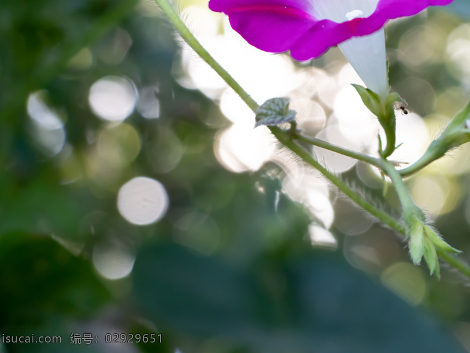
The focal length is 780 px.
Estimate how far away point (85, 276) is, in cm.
27.0
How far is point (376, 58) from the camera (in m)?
0.178
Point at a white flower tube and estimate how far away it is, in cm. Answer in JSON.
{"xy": [369, 60], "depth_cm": 17.8}
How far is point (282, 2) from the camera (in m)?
0.177
